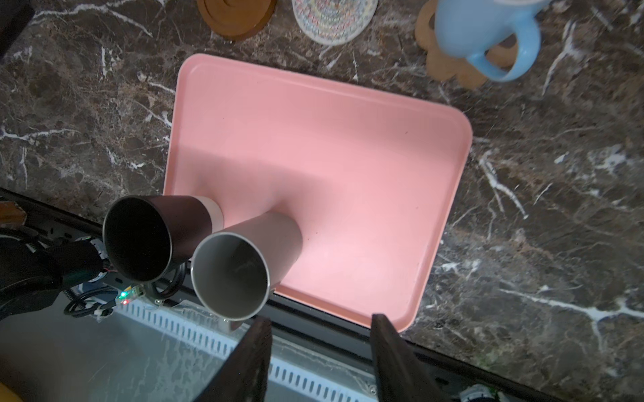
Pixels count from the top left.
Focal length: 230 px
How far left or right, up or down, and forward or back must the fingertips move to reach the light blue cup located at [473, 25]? 4.8 inches right, 4.9 inches up, 6.4 inches forward.
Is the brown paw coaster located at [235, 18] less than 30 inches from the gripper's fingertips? Yes.
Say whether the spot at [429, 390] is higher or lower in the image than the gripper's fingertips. Lower.
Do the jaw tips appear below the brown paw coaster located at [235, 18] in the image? Yes.
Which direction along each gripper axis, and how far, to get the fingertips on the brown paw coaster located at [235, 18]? 4.4 inches left, 6.0 inches up, 11.5 inches forward.
